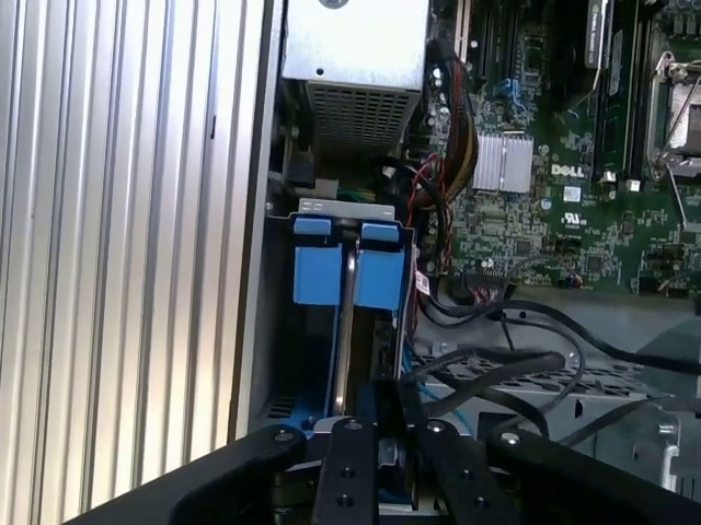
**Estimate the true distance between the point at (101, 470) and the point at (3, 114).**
305 millimetres.

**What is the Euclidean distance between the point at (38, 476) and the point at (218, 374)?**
169 millimetres.

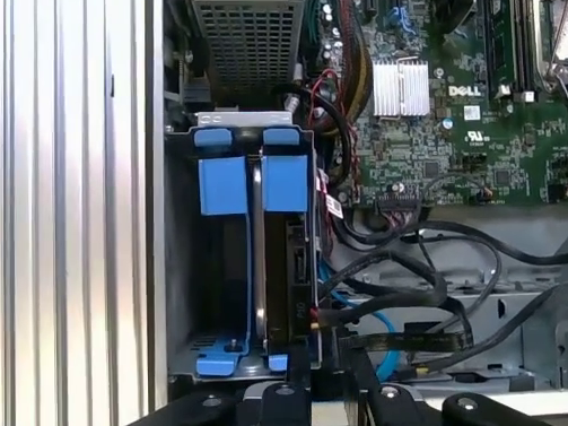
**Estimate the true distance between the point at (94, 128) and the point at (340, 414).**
301 millimetres.

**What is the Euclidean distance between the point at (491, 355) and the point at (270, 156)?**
178 millimetres.

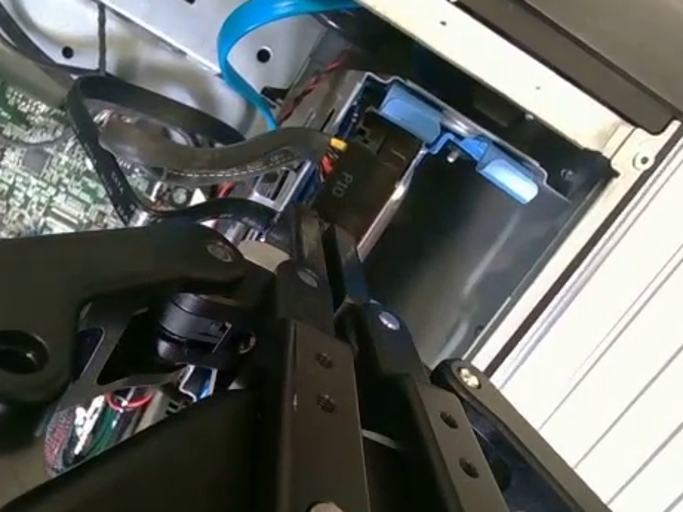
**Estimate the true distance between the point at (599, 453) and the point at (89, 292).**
396 millimetres.

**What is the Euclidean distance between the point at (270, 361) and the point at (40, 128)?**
250 millimetres.

